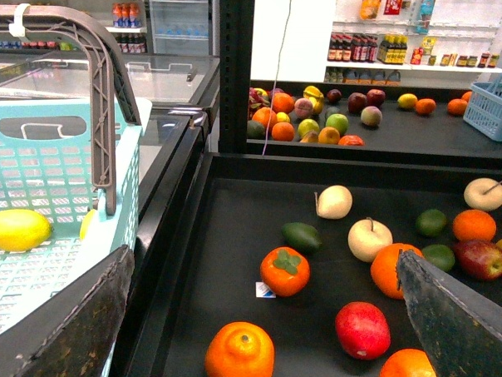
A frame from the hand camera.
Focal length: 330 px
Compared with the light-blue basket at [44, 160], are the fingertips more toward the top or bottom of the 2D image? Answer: The fingertips are nearer the bottom of the 2D image than the light-blue basket at [44, 160].
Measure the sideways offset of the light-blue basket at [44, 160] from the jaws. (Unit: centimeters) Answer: Around 27.0cm to the left.
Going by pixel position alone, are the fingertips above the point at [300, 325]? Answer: Yes.
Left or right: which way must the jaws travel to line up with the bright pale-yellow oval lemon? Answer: Confirmed: left.
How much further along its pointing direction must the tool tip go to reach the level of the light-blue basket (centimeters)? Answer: Approx. 33.4cm.
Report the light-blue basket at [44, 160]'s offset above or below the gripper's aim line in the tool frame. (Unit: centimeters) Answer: The gripper should go 12.1cm down.
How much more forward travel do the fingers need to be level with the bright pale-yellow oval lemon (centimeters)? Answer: About 27.3cm.
